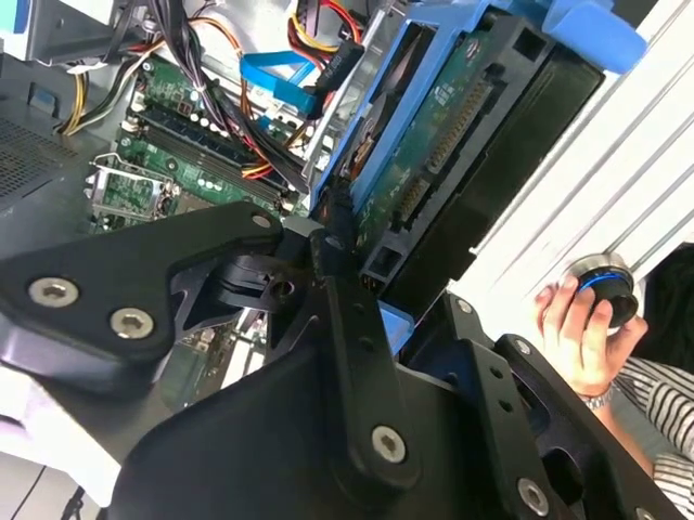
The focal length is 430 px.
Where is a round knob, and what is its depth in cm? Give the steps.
Position in the image: (604, 287)
Edge pixels: (585, 255), (632, 316)
Size in the image = sqrt((632 - 585)^2 + (316 - 255)^2) = 77 px
True size: about 7.4 cm
Distance = focal length * true size / size in the image = 430 * 7.4 / 77 = 41.3 cm
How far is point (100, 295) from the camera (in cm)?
6.7
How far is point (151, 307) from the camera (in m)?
0.07
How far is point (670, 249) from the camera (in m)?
0.45
